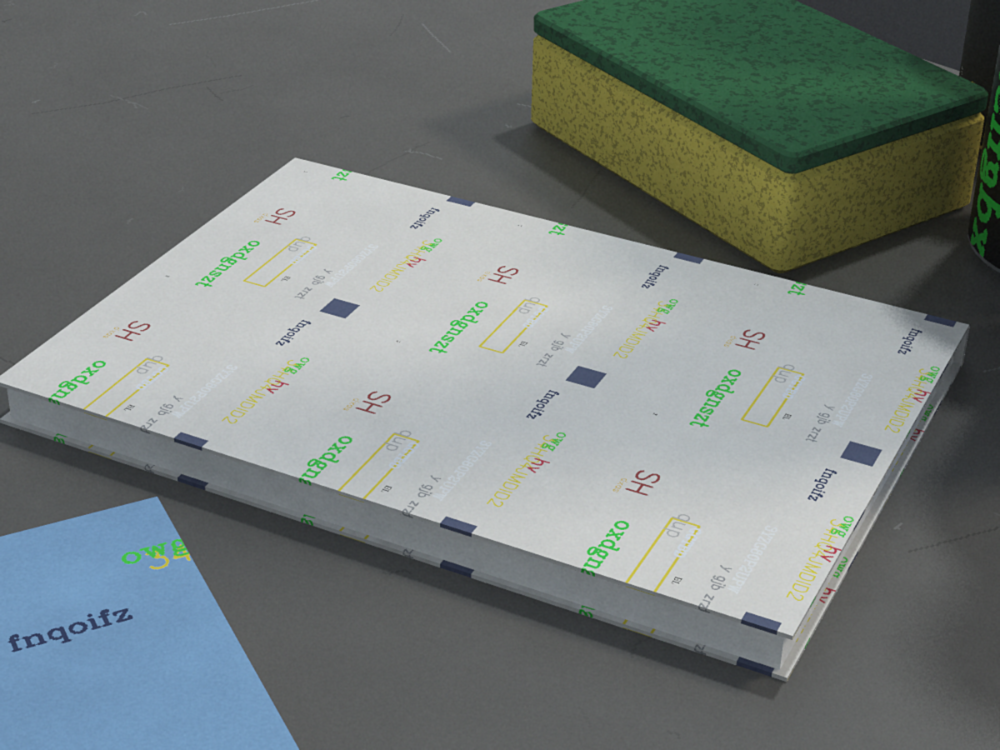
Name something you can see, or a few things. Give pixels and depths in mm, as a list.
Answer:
- sponge (759, 119): 484 mm

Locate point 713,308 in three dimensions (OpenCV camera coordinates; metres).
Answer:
(0.051, -0.016, 0.451)

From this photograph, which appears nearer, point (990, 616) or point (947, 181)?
point (990, 616)

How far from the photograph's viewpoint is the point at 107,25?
619 millimetres

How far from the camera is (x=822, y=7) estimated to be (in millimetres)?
2939

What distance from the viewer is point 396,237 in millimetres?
478

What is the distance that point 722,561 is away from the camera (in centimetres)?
37.0

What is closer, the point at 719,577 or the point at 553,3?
the point at 719,577

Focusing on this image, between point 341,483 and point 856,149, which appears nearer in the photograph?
point 341,483

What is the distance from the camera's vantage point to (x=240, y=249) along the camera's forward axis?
47.1 centimetres

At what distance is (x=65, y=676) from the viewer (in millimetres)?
325

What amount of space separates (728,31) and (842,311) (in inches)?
4.60

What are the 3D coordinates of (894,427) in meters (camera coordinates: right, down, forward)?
(0.085, 0.011, 0.410)

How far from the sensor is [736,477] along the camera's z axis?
0.394 meters

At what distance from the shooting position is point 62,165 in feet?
1.750

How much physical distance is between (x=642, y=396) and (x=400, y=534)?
6.7 cm

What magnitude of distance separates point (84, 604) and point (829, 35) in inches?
11.32

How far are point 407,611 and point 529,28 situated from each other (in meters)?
0.298
